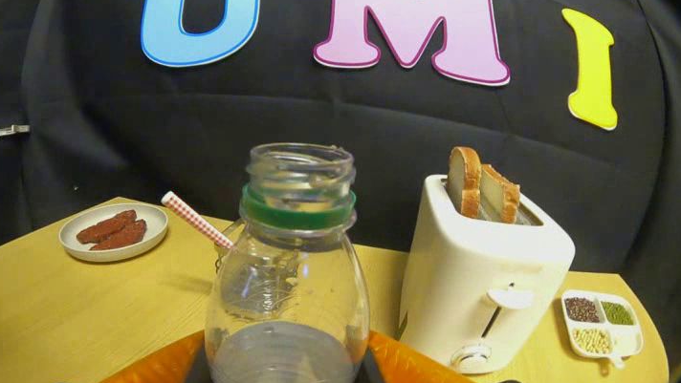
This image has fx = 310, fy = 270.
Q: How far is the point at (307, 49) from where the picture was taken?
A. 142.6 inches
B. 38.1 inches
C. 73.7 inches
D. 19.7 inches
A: D. 19.7 inches
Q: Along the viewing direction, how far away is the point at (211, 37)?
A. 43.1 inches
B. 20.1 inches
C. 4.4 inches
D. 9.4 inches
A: B. 20.1 inches
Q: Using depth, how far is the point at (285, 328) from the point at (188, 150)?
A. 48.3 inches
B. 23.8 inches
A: B. 23.8 inches
